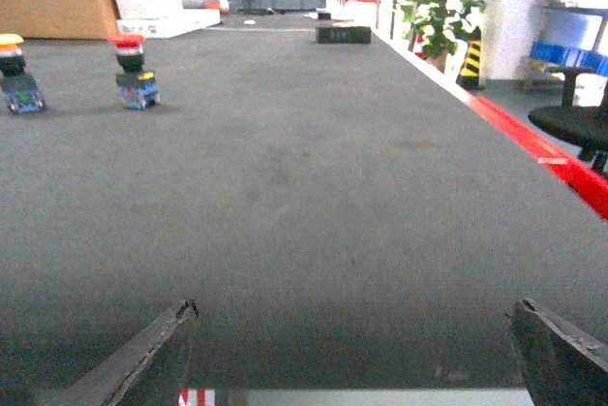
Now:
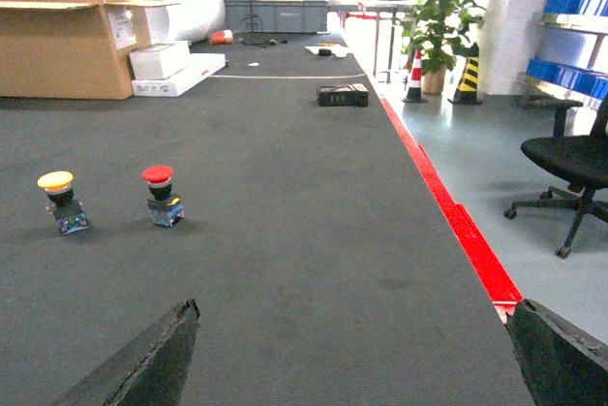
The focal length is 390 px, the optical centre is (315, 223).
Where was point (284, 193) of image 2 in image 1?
[278, 91]
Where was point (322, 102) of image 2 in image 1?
[322, 38]
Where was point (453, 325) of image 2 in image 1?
[489, 174]
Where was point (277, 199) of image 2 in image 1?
[270, 94]
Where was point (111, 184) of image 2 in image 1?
[81, 85]
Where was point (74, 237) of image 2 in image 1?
[25, 116]
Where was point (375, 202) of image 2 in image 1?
[382, 97]
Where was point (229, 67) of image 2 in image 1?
[224, 24]
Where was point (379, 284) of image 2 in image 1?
[392, 146]
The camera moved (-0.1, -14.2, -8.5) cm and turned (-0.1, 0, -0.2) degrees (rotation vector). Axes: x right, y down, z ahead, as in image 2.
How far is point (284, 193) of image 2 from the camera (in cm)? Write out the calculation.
In image 1: (278, 91)
Lens distortion: small
With the camera's turn undone = (278, 91) rotated by (0.1, 0, 0.2) degrees = (278, 90)
Disparity in y = 90 − 193 = -103 px
Pixels from centre = 90 − 223 = -133 px
Depth = (focal length × move down − pixels from centre × move ahead) / disparity = (390 × (-14.2) − (-133) × (-8.5)) / (-103) = (-5538 − 1130.5) / (-103) = -6668.5 / (-103) = 64.7 cm
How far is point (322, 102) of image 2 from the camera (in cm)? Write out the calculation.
In image 1: (322, 38)
Lens distortion: small
With the camera's turn undone = (322, 38) rotated by (0.1, 0, 0.2) degrees = (323, 37)
Disparity in y = 37 − 102 = -65 px
Pixels from centre = 37 − 223 = -186 px
Depth = (focal length × move down − pixels from centre × move ahead) / disparity = (390 × (-14.2) − (-186) × (-8.5)) / (-65) = (-5538 − 1581) / (-65) = -7119 / (-65) = 109.5 cm
